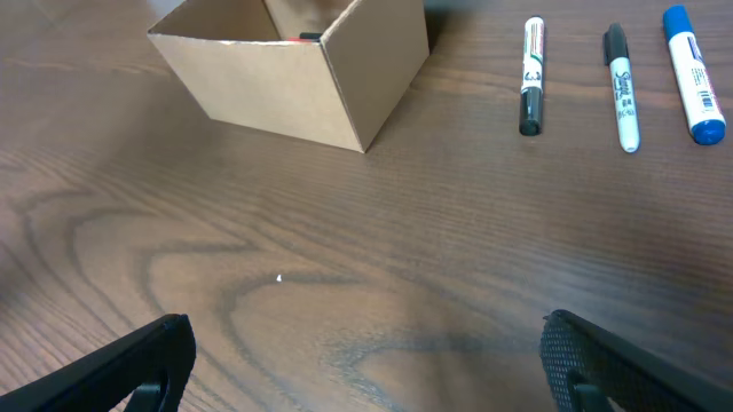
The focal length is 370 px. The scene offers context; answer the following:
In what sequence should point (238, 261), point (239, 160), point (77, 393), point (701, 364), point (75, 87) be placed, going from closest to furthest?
point (77, 393), point (701, 364), point (238, 261), point (239, 160), point (75, 87)

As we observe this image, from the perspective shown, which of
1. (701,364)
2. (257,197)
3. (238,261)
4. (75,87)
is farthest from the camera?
(75,87)

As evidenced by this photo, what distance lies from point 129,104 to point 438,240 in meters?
0.430

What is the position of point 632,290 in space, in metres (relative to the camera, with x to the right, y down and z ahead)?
(0.138, 0.044, 0.188)

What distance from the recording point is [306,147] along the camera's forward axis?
12.70 inches

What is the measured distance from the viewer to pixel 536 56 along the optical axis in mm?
292

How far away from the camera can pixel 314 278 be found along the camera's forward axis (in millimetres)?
243

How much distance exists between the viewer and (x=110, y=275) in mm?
294

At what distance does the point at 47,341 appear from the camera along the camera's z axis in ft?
0.889

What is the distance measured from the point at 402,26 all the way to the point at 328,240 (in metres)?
0.179

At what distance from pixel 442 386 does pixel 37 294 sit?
0.330 m

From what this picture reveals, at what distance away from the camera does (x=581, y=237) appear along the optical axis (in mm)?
211

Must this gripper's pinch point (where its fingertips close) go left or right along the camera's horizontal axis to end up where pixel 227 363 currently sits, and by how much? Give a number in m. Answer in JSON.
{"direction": "left", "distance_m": 0.082}

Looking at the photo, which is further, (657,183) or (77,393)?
(657,183)

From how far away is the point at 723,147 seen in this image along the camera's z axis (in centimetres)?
22.1

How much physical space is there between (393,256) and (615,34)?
25.0cm

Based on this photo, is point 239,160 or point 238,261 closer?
point 238,261

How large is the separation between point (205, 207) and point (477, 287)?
225mm

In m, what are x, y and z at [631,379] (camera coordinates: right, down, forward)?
(0.047, 0.031, 0.065)

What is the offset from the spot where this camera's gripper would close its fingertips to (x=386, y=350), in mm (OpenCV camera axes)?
(13, 46, 109)

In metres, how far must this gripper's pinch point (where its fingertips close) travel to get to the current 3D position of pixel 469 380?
0.117

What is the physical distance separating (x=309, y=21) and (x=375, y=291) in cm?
30.6

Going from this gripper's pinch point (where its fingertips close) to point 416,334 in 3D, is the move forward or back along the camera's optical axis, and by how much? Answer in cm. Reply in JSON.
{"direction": "forward", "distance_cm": 10.9}

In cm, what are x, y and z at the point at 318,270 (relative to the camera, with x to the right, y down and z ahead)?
(-2.9, 4.4, 24.6)

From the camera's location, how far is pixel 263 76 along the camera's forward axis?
274 millimetres

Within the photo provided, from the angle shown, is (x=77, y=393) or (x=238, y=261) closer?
(x=77, y=393)

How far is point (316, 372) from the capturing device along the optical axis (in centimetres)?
20.7
